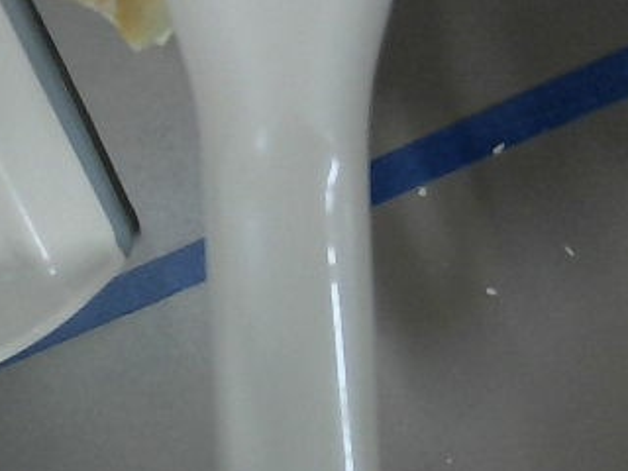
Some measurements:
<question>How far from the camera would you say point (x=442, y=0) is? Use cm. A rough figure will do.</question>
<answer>19</answer>
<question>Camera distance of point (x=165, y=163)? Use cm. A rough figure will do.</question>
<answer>21</answer>
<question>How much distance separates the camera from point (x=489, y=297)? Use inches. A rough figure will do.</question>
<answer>8</answer>
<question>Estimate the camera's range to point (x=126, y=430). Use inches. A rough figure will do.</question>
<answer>9</answer>
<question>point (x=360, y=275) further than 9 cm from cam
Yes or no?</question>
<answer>Yes</answer>
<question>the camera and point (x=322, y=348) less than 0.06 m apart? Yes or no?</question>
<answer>No</answer>
